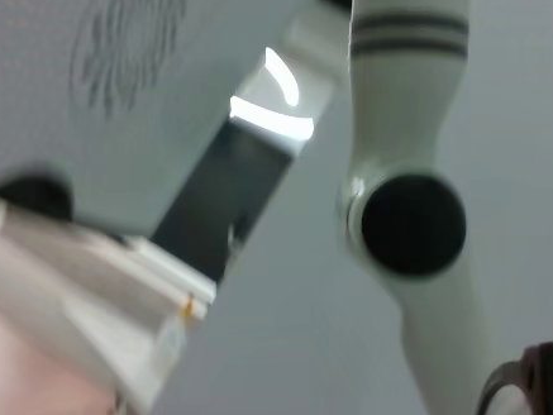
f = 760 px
1. Measure how far point (484, 244) and point (533, 28) are from each other. Give it in millimetres. Number only.
191
2. How far does point (309, 198) lie from the point of view of this shot (millimetres)? Number only.
656
3. distance from camera to point (276, 268) (millimetres)? Number only.
655
4. Estimate the distance between the camera and point (533, 28). Give it in millimetres. Number only.
650
5. Work out how far point (529, 229) is from the camera's viewpoint. Give it in millimetres. Number only.
629
